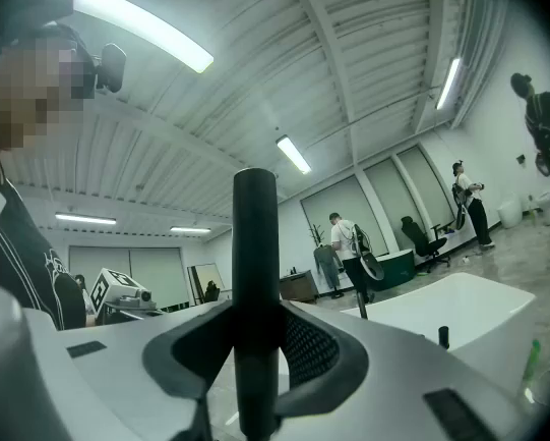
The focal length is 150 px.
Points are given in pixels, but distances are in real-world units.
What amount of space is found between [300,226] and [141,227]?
3950 millimetres

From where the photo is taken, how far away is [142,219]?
2697mm

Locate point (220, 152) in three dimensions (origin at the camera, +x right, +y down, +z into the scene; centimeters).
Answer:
(-72.7, -92.8, 189.5)

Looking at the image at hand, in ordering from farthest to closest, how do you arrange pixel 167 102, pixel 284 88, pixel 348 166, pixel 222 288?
pixel 222 288 > pixel 348 166 > pixel 284 88 > pixel 167 102

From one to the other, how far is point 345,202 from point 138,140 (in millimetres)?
3780

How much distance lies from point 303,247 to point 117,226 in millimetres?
4470

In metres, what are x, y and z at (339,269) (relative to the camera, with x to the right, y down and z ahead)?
(1.391, 1.040, 3.123)

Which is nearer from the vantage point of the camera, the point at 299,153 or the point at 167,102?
the point at 167,102

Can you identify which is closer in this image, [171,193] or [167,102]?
[167,102]

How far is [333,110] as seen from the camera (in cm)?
182.7

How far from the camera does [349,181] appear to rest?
3.33 m

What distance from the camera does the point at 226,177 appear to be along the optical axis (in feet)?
8.26

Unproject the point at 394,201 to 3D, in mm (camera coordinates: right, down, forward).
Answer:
(2543, -418, 2838)

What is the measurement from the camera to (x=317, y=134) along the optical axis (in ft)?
7.28

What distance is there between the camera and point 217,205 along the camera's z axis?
3295 mm

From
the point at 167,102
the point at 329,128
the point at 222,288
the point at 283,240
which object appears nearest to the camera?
the point at 167,102

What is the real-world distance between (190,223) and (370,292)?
4.45m

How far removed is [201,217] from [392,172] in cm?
447.0

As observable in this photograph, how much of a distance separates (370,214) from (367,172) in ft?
3.11

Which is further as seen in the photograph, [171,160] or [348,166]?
[348,166]

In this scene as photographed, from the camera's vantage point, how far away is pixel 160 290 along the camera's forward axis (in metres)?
3.36

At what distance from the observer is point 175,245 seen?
417.0cm

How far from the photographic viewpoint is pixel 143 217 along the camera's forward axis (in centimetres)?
265.5
